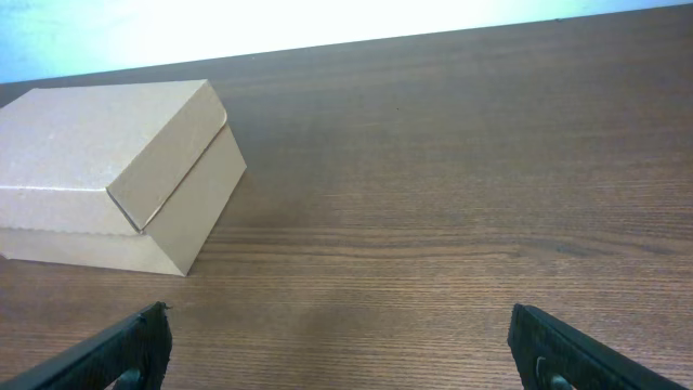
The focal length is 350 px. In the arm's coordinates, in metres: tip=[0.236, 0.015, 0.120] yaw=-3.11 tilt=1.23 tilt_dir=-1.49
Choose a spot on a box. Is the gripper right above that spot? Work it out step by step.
Box: at (123, 166)
Spot straight below the gripper: below the picture
Gap right in the picture ≈ -0.146 m
Gap up in the picture ≈ 0.126 m
Picture right, in the arm's axes = (cos(yaw), sin(yaw)) = (cos(-3.11), sin(-3.11)) = (-1.000, -0.032)
Picture up, in the arm's axes = (-sin(yaw), cos(yaw)) = (0.032, -1.000)
Move = gap right × picture right + gap up × picture up = -0.146 × (-1.000, -0.032) + 0.126 × (0.032, -1.000) = (0.150, -0.121) m
New position = tip + move = (0.236, 0.015) + (0.150, -0.121) = (0.386, -0.106) m
Distance to move = √(0.150² + (-0.121)²) = 0.193 m
Lined up (within 0.02 m)? 0.193 ≥ 0.02, so no
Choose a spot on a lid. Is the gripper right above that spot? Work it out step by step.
Lid: at (104, 144)
Spot straight below the gripper: below the picture
Gap right in the picture ≈ -0.175 m
Gap up in the picture ≈ 0.154 m
Picture right, in the arm's axes = (cos(yaw), sin(yaw)) = (cos(-3.11), sin(-3.11)) = (-1.000, -0.032)
Picture up, in the arm's axes = (-sin(yaw), cos(yaw)) = (0.032, -1.000)
Move = gap right × picture right + gap up × picture up = -0.175 × (-1.000, -0.032) + 0.154 × (0.032, -1.000) = (0.180, -0.148) m
New position = tip + move = (0.236, 0.015) + (0.180, -0.148) = (0.416, -0.133) m
Distance to move = √(0.180² + (-0.148)²) = 0.233 m
Lined up (within 0.02 m)? 0.233 ≥ 0.02, so no
